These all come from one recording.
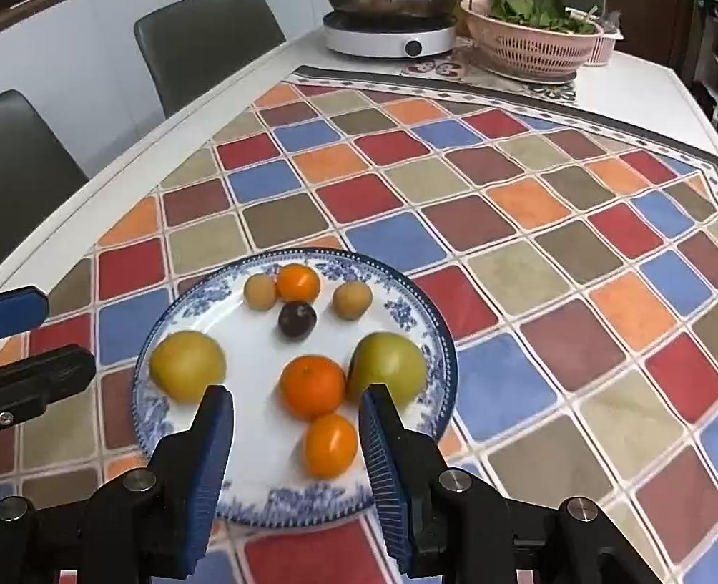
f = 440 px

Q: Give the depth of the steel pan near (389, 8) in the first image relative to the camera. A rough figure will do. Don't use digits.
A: sixty-one centimetres
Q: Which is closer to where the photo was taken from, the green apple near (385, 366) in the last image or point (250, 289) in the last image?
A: the green apple near (385, 366) in the last image
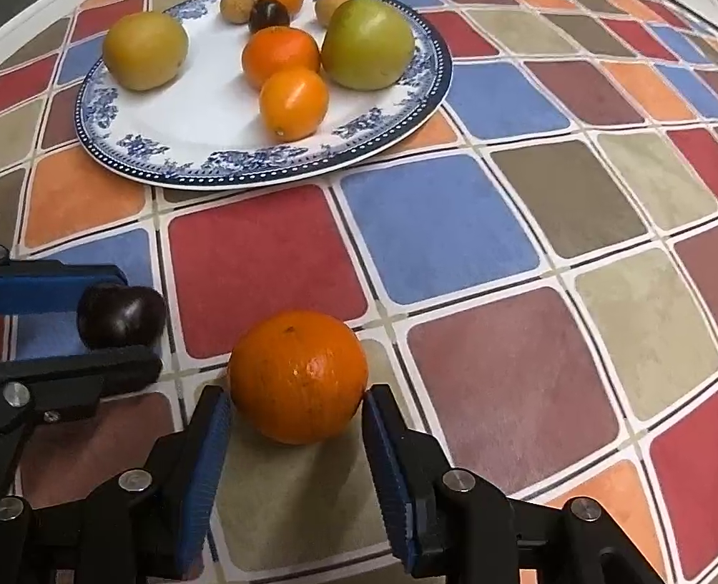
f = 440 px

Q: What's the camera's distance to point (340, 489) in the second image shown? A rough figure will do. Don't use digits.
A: thirteen centimetres
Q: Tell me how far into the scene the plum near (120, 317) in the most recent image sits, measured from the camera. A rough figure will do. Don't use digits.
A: twelve centimetres
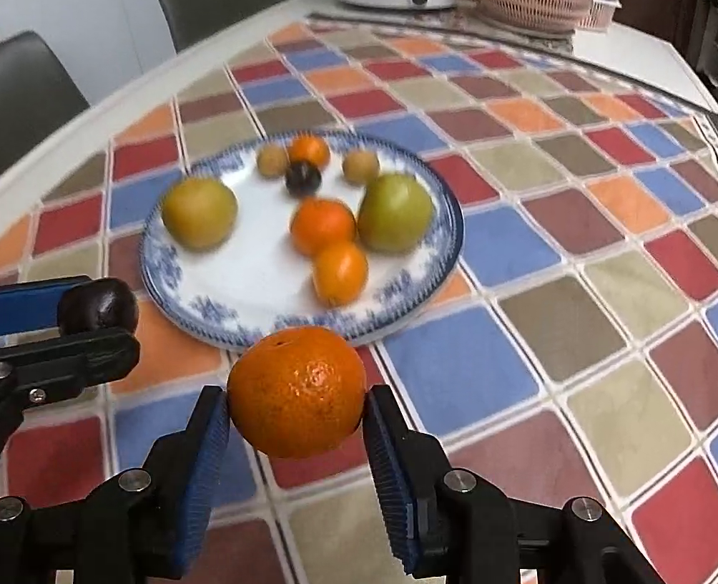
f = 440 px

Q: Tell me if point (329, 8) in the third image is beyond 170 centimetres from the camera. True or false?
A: false
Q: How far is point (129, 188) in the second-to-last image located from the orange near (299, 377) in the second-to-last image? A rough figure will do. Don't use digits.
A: fourteen centimetres
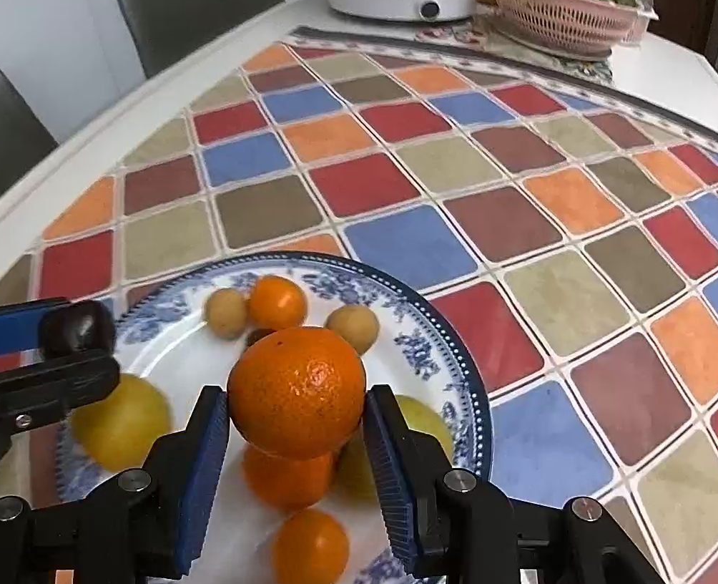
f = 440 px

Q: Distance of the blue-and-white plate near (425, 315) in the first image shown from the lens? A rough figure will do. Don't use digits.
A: thirty-one centimetres
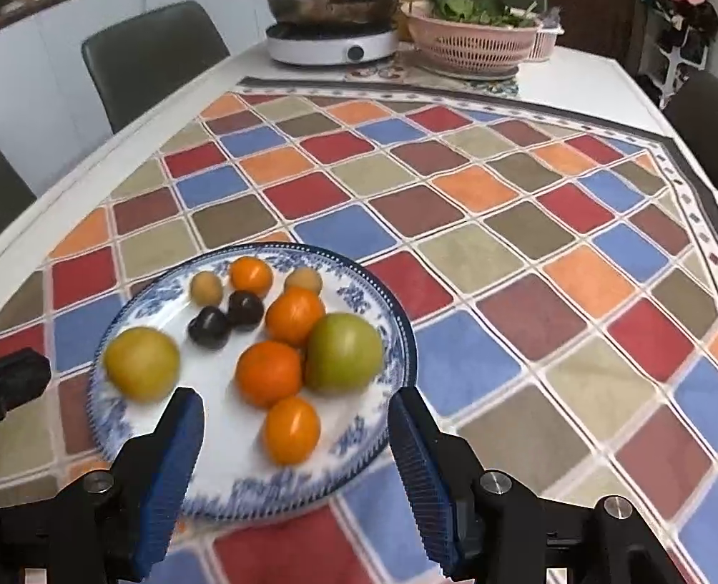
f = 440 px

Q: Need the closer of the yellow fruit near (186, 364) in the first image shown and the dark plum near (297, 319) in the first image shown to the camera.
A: the yellow fruit
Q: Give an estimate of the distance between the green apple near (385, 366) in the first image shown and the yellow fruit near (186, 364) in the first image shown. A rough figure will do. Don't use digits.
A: twelve centimetres
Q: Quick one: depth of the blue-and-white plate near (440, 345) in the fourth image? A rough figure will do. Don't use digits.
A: twenty-three centimetres
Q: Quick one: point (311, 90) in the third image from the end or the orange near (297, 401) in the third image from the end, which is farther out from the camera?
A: point (311, 90) in the third image from the end
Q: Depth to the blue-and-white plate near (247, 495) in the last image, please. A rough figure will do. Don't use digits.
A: twenty-one centimetres
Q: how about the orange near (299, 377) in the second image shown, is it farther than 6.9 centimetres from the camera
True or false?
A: true
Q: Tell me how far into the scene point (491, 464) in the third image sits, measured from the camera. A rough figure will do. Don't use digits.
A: twenty centimetres
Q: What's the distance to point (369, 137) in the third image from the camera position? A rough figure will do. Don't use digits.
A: thirty-five centimetres
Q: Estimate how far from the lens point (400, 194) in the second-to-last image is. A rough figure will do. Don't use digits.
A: thirty-two centimetres
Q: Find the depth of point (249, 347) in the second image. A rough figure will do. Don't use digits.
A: twelve centimetres
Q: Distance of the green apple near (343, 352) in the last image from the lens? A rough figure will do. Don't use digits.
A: twenty-four centimetres
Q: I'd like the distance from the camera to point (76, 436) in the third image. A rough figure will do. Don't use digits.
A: twenty centimetres
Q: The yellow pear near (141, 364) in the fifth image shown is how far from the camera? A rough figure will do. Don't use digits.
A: twenty-four centimetres
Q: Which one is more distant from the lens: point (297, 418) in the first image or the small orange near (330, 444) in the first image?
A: point (297, 418) in the first image
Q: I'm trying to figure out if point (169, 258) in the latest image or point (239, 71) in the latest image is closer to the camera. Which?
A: point (169, 258) in the latest image
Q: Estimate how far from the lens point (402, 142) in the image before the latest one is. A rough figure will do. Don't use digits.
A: thirty-seven centimetres
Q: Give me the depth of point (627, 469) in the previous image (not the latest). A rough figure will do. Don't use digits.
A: nineteen centimetres
